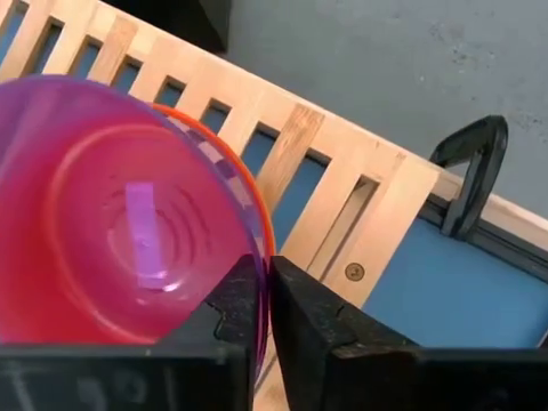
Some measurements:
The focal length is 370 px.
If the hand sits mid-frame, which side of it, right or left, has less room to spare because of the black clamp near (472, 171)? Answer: right
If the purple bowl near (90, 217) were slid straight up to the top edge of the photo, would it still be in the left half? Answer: yes
